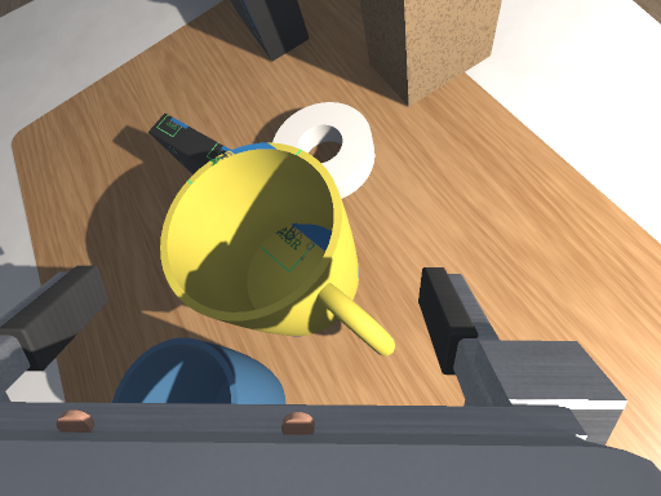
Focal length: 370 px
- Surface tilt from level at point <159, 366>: 89 degrees
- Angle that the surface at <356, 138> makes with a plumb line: 90 degrees
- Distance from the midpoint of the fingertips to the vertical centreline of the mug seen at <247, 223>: 4.9 centimetres
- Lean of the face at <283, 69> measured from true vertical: 90 degrees
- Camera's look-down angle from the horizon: 65 degrees
